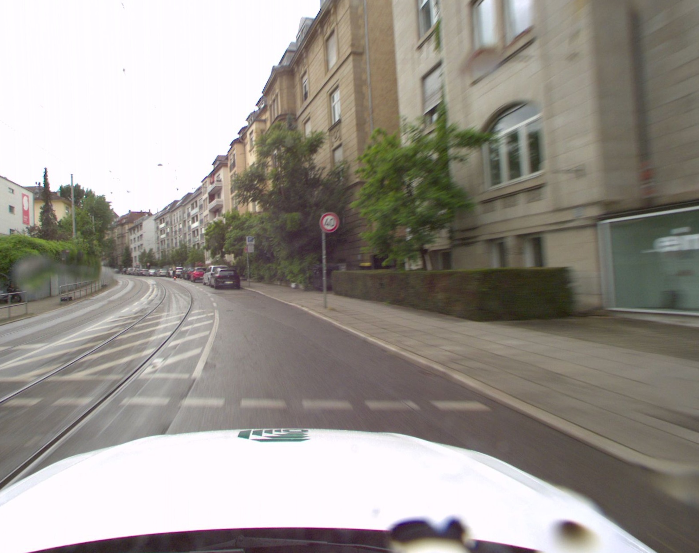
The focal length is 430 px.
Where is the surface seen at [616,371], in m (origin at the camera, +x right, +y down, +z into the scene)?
(3.18, 1.15, 6.10)

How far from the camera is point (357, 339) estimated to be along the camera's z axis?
887cm

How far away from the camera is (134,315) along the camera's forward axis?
14971mm

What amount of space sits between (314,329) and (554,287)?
5.24m

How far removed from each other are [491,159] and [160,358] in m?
11.3

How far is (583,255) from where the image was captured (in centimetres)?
1063

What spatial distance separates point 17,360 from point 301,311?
8381 millimetres

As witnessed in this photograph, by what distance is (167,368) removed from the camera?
6.53 meters

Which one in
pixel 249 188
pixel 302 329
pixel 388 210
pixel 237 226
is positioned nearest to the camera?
pixel 302 329

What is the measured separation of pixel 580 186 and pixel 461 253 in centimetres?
450

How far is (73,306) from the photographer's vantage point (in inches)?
842

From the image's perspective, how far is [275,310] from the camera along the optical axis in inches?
629

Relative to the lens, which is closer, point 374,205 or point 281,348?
point 281,348

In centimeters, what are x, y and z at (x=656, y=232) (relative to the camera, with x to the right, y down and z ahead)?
(617, -92, 1035)

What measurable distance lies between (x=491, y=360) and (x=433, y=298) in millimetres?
5013

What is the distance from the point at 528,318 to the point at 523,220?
3379mm

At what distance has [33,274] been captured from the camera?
72.4 ft

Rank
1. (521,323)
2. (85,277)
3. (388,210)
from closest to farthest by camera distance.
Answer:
(521,323) → (388,210) → (85,277)

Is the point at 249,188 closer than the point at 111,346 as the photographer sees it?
No

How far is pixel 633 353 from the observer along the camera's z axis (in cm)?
707

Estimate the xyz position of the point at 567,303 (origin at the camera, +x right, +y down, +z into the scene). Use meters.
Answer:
(4.37, 0.55, 10.06)

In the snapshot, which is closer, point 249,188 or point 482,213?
point 482,213

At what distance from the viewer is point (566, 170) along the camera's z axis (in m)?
11.0
